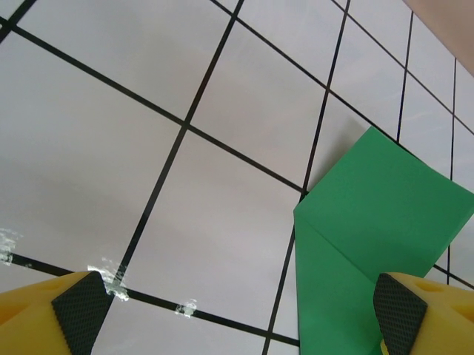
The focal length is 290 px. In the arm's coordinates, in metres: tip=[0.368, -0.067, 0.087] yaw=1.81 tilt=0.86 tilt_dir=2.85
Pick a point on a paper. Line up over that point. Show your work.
Paper: pixel (370, 222)
Going straight down, the gripper lands at: (165, 272)
Gap right in the image ≈ 0.142 m
Gap up in the image ≈ 0.033 m
Image right, in the arm's axes = (cos(yaw), sin(yaw)) = (cos(1.81), sin(1.81)) = (-0.237, 0.972)
Image up, in the arm's axes = (-sin(yaw), cos(yaw)) = (-0.972, -0.237)
Move = gap right × image right + gap up × image up = 0.142 × (-0.237, 0.972) + 0.033 × (-0.972, -0.237) = (-0.066, 0.130) m
New position = tip + move = (0.368, -0.067) + (-0.066, 0.130) = (0.302, 0.063) m
Distance to move = √((-0.066)² + 0.130²) = 0.146 m
Lined up before moving (within 0.02 m)? 0.146 ≥ 0.02, so no
